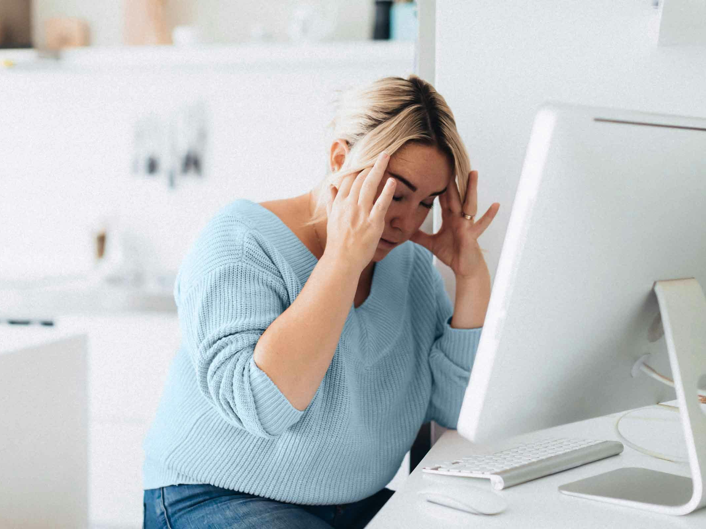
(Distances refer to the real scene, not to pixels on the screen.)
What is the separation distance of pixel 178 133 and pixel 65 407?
5.53ft

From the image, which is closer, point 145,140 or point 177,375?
point 177,375

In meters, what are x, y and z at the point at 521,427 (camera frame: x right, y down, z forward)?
(0.17, 0.17, 0.68)

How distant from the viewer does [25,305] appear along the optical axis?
7.85 ft

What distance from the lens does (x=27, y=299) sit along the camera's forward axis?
7.84ft

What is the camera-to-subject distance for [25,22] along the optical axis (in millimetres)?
2802

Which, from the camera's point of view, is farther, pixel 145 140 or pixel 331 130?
pixel 145 140

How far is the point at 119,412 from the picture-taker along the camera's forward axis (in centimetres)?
229

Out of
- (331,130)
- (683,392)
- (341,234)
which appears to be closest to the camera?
(683,392)

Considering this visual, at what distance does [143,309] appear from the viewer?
2.28 m

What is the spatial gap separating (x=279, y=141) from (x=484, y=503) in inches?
86.3

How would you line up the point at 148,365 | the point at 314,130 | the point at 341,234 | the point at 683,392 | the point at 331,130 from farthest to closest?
the point at 314,130 → the point at 148,365 → the point at 331,130 → the point at 341,234 → the point at 683,392

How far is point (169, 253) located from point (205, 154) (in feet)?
1.46

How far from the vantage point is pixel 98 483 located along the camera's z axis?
7.51 feet

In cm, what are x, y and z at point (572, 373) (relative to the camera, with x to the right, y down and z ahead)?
(23, 12, 71)

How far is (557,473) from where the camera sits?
86 centimetres

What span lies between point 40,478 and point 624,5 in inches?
55.5

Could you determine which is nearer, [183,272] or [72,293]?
[183,272]

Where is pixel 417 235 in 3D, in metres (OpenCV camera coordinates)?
(0.12, -0.05, 1.25)

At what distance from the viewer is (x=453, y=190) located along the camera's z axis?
1.17m

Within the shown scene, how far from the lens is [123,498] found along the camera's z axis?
2.27 meters

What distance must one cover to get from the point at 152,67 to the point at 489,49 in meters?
1.77

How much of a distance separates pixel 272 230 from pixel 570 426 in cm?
58
